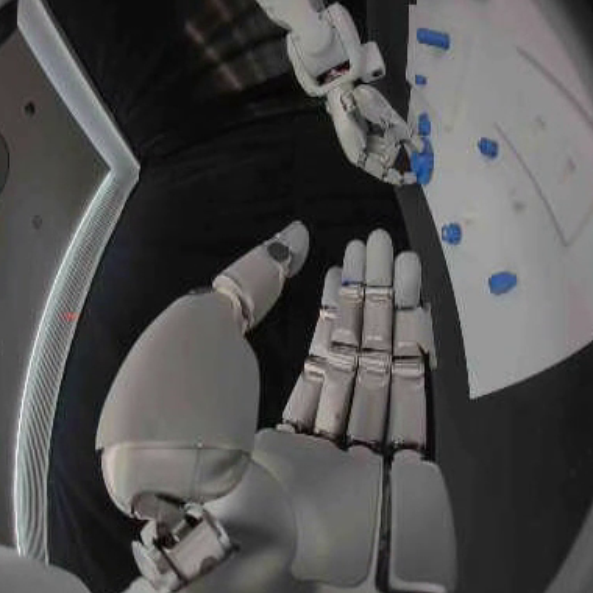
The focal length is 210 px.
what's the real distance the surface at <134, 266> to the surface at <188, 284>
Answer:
Approximately 19.2 inches
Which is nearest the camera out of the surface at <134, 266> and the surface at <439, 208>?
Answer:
The surface at <439, 208>
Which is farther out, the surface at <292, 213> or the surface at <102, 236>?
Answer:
The surface at <102, 236>
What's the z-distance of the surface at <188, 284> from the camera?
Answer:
Approximately 33.5 inches
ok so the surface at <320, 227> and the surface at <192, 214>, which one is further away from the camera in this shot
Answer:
The surface at <192, 214>
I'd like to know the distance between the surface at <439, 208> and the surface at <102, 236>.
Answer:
Approximately 74.6 inches
